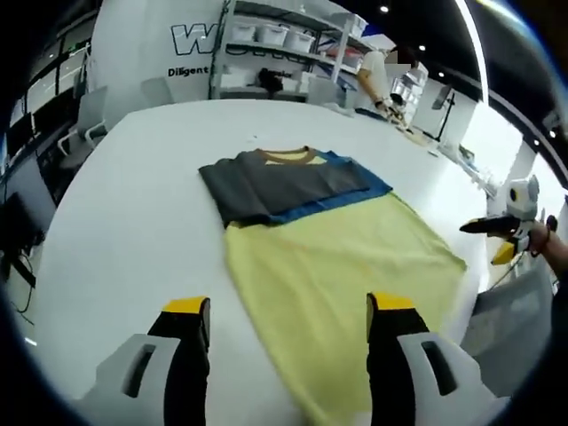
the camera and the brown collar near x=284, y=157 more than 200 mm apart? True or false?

true

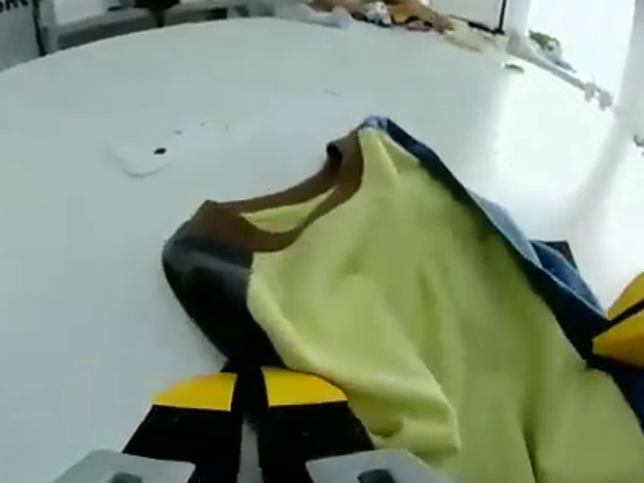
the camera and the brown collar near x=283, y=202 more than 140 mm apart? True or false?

true

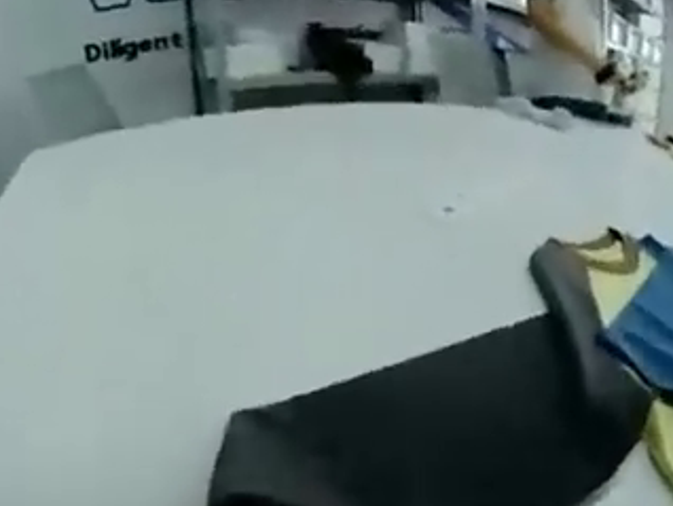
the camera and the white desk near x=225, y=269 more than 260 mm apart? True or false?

true

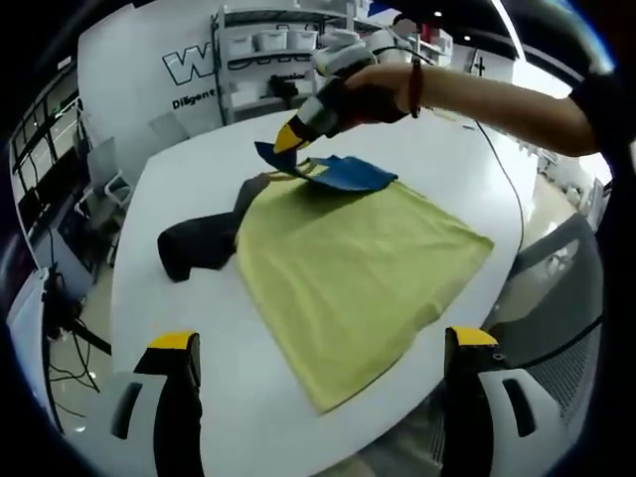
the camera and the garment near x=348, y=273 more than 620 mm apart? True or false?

false

